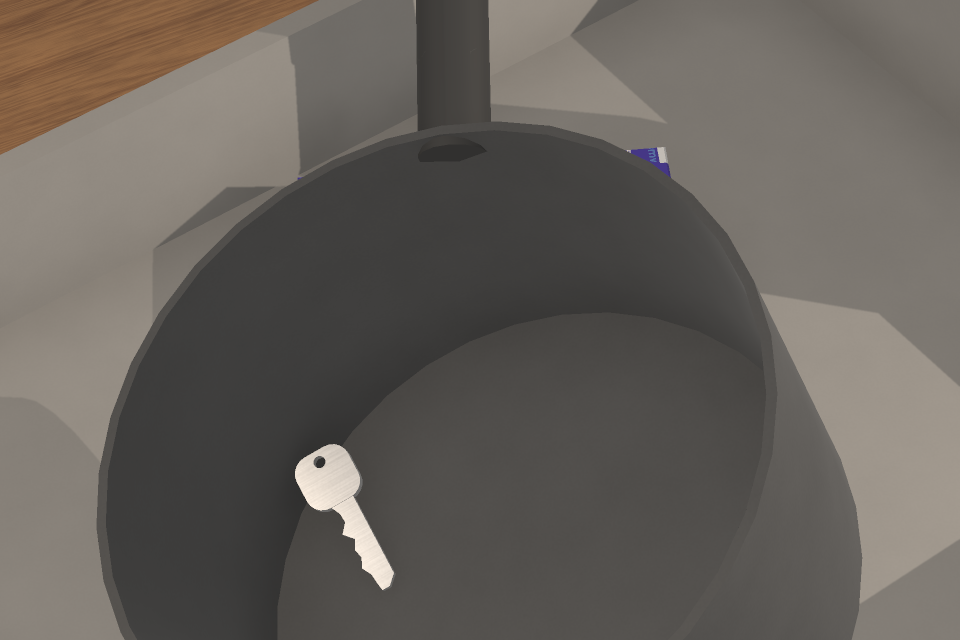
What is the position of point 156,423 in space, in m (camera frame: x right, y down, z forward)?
(-0.096, 0.031, 0.732)

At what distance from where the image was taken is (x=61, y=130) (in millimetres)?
892

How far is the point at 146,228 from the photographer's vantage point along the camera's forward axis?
3.085 feet

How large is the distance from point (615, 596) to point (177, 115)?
0.27 metres

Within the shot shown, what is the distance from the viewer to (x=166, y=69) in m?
2.00

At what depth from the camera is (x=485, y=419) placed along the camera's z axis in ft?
2.63

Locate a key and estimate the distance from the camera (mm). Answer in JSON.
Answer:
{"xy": [340, 497], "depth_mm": 792}

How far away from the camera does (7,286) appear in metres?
0.92

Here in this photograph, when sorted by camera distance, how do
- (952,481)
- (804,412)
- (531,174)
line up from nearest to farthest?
(804,412)
(531,174)
(952,481)

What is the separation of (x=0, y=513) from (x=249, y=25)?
1.21 m

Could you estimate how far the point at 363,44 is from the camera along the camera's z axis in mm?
949

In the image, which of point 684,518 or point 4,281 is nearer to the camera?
point 684,518

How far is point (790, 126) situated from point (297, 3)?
1.12m

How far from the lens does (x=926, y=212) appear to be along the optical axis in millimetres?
948

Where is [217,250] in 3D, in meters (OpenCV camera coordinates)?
(-0.078, -0.021, 0.730)

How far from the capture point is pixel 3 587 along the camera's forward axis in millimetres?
848

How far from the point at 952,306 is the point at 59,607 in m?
0.34

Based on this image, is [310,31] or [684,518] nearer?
[684,518]
